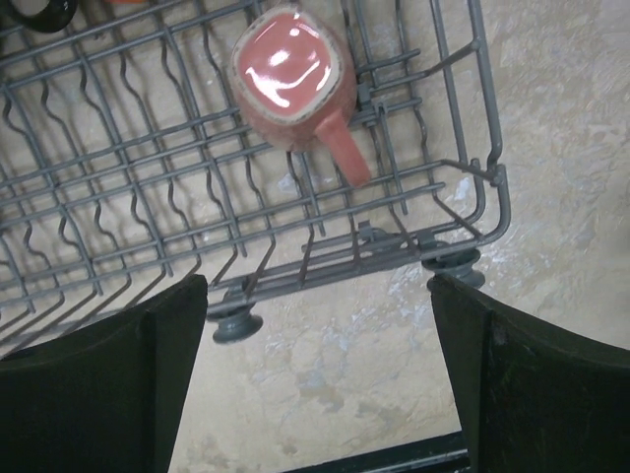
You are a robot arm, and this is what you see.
Prompt: the point at x=127, y=444 vs the point at x=31, y=262, which is further away
Response: The point at x=31, y=262

Prompt: Which of the point at x=431, y=56 and the point at x=193, y=228 is at the front, depth-wise?
Response: The point at x=431, y=56

Prompt: Depth to the point at x=347, y=229, please.
Response: 28.1 centimetres

Prompt: how far away is the point at x=390, y=86 from the camera in this shot
Response: 24.6 centimetres

Prompt: How far is the point at x=565, y=239 from where the picture was taken?
Response: 27.7 centimetres

Prompt: How far is the point at x=565, y=239 from the point at x=193, y=228?
Response: 27.1 centimetres

